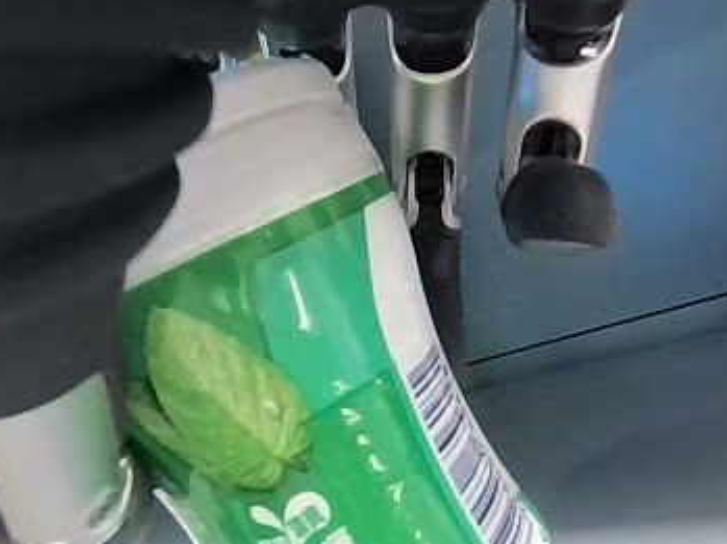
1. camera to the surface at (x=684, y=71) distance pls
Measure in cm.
35.4 cm.
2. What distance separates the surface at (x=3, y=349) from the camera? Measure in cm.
6.6 cm.
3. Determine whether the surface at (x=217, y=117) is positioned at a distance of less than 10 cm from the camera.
Yes.
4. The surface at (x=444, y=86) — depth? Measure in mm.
133 mm.
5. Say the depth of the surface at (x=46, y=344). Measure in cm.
6.9 cm.
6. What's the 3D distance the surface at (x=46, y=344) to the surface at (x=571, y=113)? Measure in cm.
11.1 cm.
